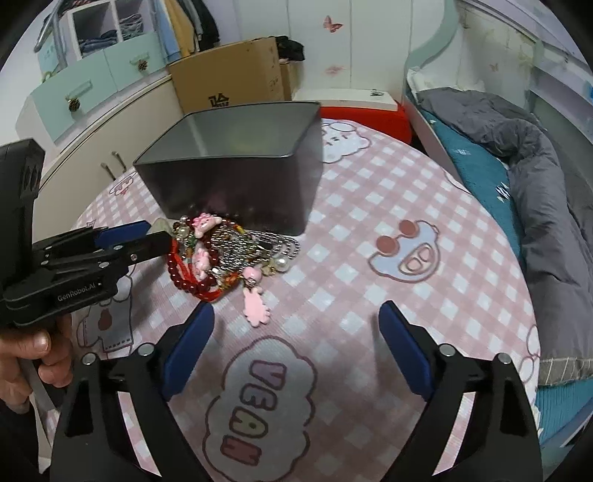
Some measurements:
I want the depth gap: how far behind the spot at [382, 422] is the spot at [112, 151]? -> 49.7 centimetres
closest to cam between the spot at [306, 107] and the spot at [194, 294]? -> the spot at [194, 294]
What is the direct line distance between the spot at [382, 422] and the spot at [269, 409]? -> 6.2 centimetres
distance camera the spot at [360, 425] -> 9.0 centimetres
I need to know which of the spot at [269, 409] and the spot at [370, 168] is farther from the camera. -> the spot at [370, 168]
Measure how far the spot at [360, 425] and the spot at [370, 168] are from each other. -> 21.0 centimetres
